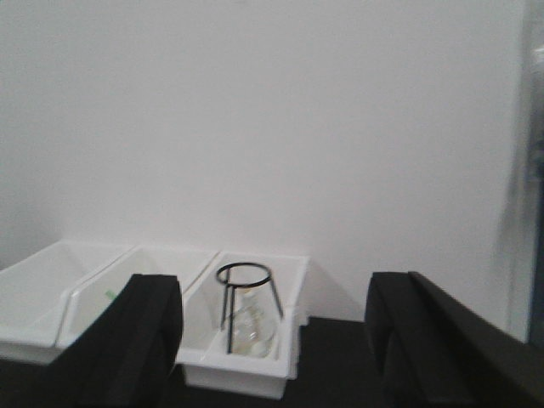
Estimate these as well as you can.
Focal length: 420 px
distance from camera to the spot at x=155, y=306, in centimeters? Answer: about 9.5 centimeters
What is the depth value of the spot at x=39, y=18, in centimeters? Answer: about 71.0 centimeters
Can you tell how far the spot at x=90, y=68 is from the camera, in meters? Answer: about 0.713 meters
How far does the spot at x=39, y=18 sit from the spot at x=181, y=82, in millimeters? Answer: about 268 millimeters
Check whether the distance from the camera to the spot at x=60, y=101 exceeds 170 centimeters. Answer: no
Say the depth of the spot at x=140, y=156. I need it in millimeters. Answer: about 735 millimeters
